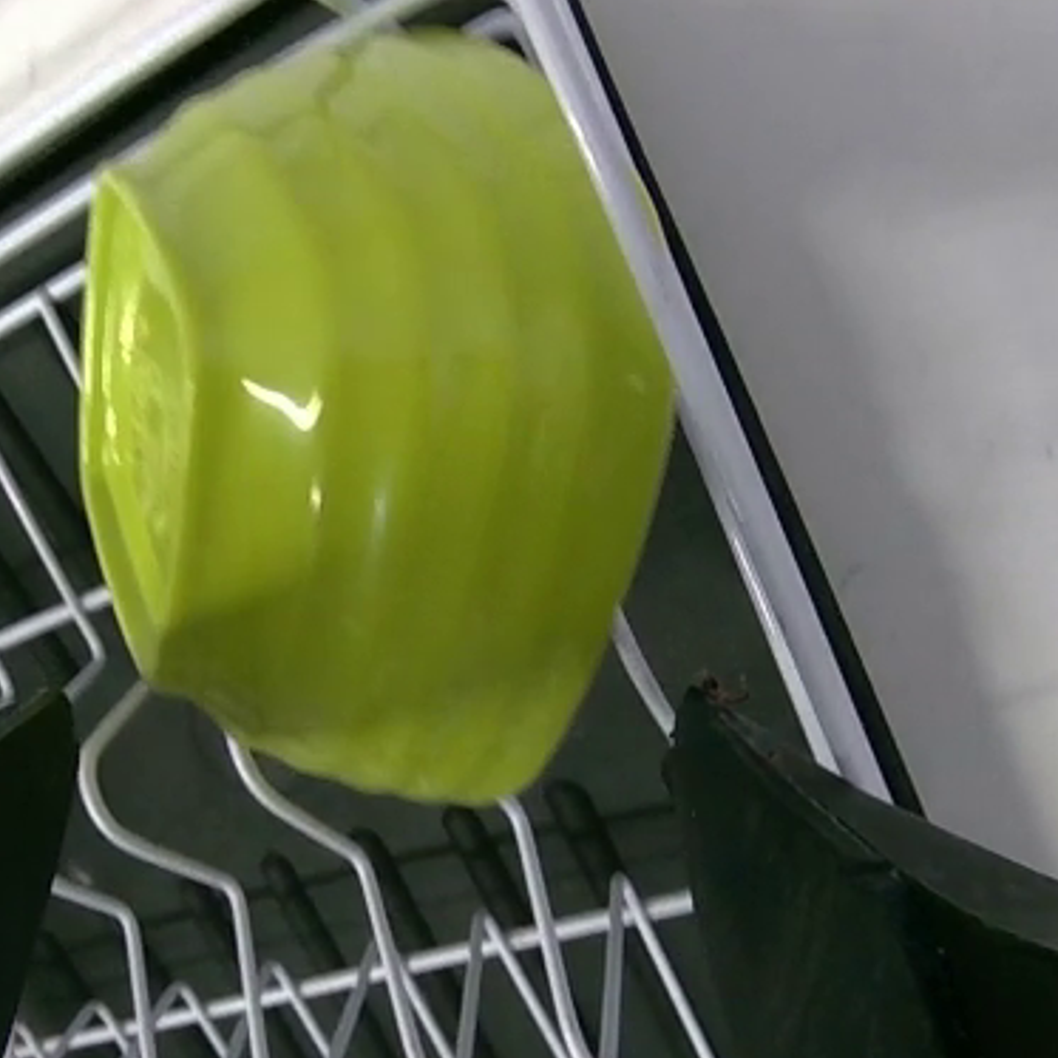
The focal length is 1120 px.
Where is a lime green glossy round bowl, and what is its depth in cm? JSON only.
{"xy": [375, 421], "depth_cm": 11.6}
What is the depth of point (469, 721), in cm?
13.8
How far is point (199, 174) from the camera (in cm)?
13.1
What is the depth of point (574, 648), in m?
0.133
